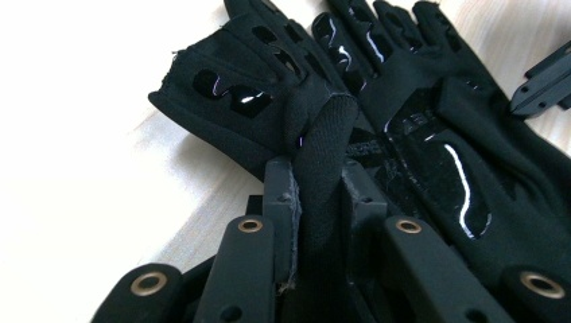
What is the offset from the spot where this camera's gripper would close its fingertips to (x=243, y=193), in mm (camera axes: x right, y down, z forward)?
(-30, 8, 24)

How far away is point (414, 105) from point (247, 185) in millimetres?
90

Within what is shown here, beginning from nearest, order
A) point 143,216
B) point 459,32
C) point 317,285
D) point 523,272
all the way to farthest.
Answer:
point 523,272 < point 317,285 < point 143,216 < point 459,32

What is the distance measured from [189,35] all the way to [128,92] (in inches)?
1.88

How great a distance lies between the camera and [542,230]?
0.407 feet

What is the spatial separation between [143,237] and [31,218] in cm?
4.5

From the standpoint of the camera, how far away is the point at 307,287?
0.086 meters

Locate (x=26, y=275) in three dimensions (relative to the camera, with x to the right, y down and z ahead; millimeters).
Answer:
(-99, 44, 111)

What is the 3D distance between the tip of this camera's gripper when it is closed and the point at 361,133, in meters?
0.031

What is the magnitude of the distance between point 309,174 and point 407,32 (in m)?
0.128

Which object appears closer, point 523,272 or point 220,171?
point 523,272

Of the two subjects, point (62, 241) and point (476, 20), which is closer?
point (62, 241)

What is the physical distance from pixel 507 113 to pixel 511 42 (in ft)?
0.290

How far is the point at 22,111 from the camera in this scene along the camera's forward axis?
13.4 cm

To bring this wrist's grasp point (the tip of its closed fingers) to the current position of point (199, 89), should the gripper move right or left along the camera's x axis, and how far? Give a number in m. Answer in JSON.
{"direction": "left", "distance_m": 0.040}

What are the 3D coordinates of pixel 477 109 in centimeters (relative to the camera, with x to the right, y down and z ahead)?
(10.3, -2.7, 15.5)

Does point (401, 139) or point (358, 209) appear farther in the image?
point (401, 139)

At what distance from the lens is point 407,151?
0.424 feet

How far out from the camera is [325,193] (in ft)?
0.283

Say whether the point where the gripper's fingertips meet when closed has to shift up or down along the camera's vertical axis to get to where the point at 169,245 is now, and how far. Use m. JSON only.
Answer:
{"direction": "down", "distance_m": 0.029}

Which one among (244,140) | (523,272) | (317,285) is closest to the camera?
(523,272)

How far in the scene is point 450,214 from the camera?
0.390 ft

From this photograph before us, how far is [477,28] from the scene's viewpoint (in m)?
0.206

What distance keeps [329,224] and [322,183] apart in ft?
0.039

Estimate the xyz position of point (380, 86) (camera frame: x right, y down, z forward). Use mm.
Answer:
(49, -38, 149)

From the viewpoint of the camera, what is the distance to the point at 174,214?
0.128 m

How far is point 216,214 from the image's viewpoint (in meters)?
0.131
